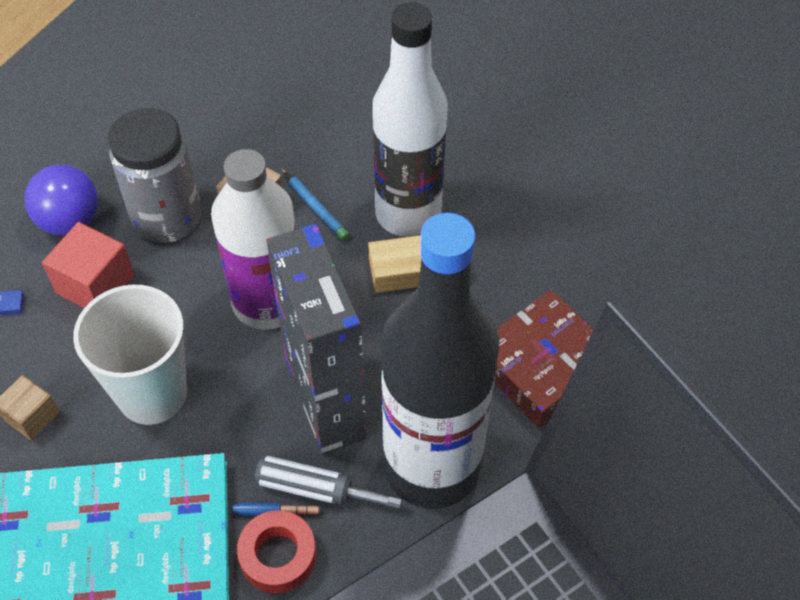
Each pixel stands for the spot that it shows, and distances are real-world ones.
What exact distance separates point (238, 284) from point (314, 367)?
0.518 feet

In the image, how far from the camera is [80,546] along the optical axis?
0.82 m

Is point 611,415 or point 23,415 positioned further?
point 23,415

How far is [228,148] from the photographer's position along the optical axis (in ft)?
3.45

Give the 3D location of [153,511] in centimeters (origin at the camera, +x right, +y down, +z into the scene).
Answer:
(-18.4, 15.8, 83.6)

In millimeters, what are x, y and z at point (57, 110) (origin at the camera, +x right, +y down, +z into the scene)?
(-330, -183, 1077)

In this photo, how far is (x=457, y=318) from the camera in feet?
2.20

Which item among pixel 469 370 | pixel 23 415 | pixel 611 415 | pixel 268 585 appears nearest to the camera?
pixel 469 370

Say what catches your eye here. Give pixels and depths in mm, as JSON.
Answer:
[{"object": "jar", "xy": [154, 174], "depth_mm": 911}, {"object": "plug", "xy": [269, 507], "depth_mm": 845}]

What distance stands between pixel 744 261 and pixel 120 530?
0.57 metres

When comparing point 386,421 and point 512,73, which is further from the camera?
point 512,73

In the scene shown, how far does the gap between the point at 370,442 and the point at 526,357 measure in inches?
5.58

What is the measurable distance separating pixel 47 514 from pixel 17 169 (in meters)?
0.36

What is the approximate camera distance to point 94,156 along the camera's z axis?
1.05 meters

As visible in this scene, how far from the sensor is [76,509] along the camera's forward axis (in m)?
0.84

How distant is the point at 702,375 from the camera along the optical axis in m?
0.92

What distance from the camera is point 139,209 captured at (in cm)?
94.8

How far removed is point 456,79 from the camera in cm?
110.2
